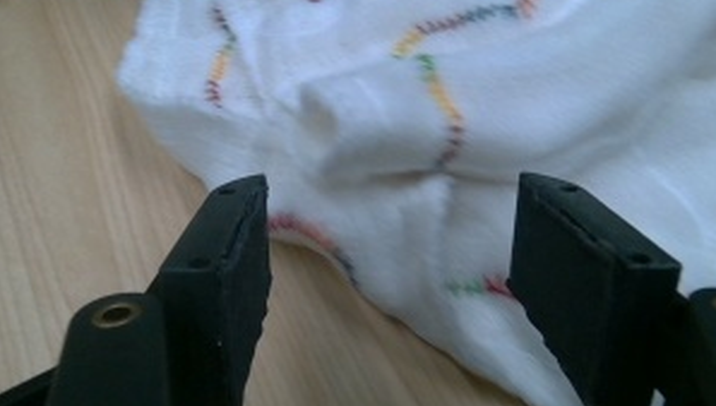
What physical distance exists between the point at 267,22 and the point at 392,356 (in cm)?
9.6

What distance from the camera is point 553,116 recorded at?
0.364 feet

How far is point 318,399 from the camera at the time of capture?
11.8 cm

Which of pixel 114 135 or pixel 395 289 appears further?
pixel 114 135

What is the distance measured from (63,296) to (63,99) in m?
0.063

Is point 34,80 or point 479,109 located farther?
point 34,80

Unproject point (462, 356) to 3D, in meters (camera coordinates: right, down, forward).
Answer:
(0.021, 0.031, 0.109)

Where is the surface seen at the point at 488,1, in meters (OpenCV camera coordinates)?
(0.034, -0.052, 0.132)

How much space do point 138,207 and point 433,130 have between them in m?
0.083

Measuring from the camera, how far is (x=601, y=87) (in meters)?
0.115

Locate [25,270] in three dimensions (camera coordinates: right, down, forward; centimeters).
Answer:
(-8.2, 1.7, 12.8)

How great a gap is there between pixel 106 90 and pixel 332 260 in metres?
0.093

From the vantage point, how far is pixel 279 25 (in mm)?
142

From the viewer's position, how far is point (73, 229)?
0.134 m

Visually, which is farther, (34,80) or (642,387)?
(34,80)

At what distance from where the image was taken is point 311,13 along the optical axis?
145 mm

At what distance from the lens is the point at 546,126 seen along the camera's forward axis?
0.361 ft

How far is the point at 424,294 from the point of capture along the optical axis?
0.105 m

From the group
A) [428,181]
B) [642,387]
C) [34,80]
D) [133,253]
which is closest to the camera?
[642,387]

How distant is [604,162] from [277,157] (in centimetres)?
8.0

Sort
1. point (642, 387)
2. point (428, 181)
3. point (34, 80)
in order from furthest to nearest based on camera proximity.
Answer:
1. point (34, 80)
2. point (428, 181)
3. point (642, 387)

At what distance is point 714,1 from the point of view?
12.9cm

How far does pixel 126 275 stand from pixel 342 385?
59 mm
